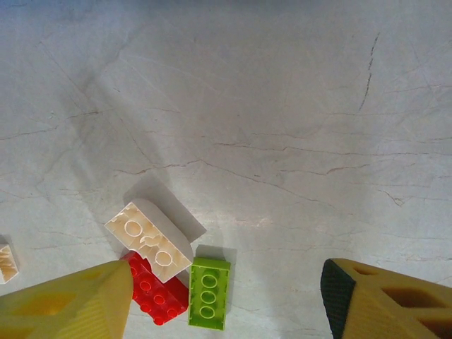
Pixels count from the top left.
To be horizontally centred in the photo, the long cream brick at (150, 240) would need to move right.
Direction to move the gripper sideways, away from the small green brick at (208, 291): right.
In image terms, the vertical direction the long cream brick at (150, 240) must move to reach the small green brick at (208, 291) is down.
